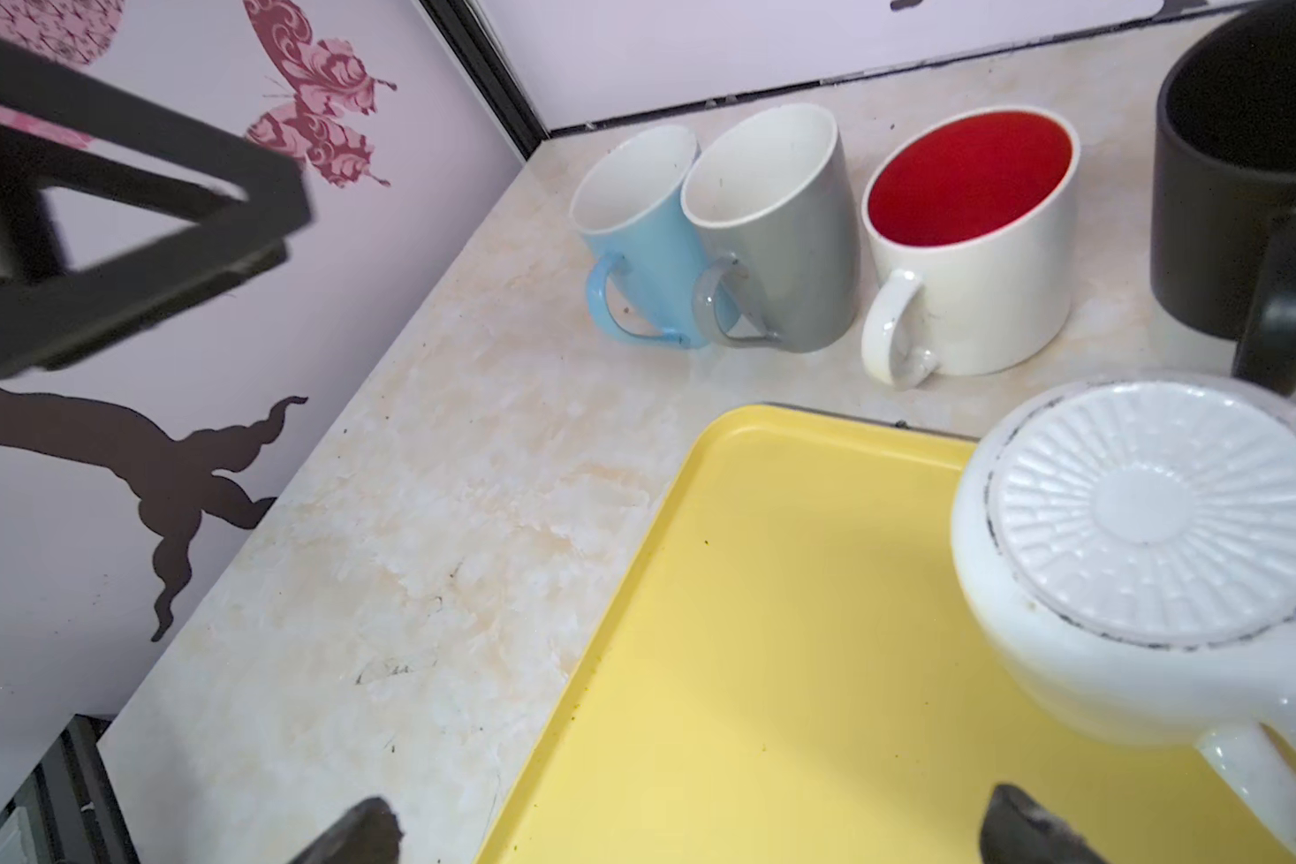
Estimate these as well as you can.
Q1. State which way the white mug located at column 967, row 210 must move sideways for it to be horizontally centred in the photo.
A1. left

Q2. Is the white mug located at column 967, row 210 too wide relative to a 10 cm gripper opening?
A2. no

